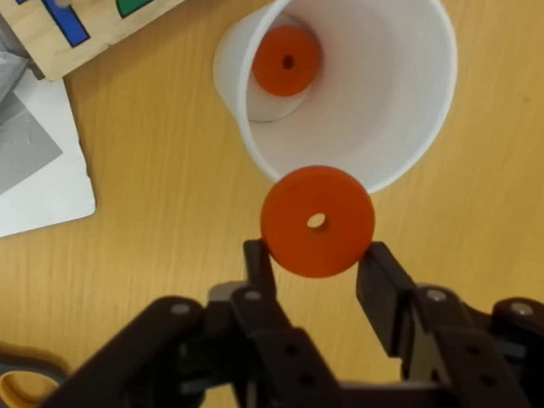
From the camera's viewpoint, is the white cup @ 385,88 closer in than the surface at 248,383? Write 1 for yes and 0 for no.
0
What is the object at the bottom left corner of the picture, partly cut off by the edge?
It appears to be a looped handle with a dark outer edge and a yellow inner edge, like that of a pair of scissors.
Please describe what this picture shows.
A black gripper holds an orange disc with a central hole near a white cup containing a similar disc, on a wooden surface with a few other items around the edges.
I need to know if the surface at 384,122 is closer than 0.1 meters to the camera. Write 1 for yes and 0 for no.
0
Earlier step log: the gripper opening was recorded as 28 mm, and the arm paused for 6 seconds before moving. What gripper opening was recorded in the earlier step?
28 mm
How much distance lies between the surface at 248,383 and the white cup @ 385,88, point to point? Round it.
About 0.16 meters.
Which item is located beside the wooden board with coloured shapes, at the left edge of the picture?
A white, flat item with a grey patch lies next to the wooden board.
